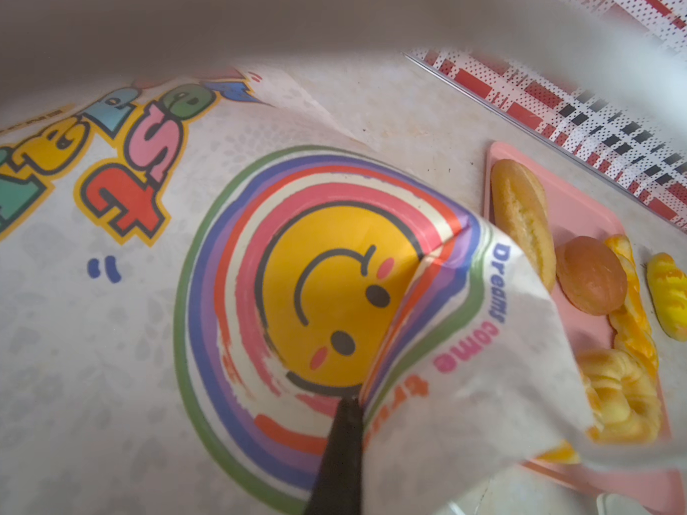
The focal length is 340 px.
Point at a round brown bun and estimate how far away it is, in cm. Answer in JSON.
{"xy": [591, 274], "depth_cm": 39.5}
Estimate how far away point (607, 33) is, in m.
0.478
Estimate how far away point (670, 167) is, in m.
0.628
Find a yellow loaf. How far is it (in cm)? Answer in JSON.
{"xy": [674, 297], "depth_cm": 48.4}
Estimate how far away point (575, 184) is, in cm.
55.7
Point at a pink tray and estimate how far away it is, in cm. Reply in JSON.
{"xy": [578, 215], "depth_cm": 51.6}
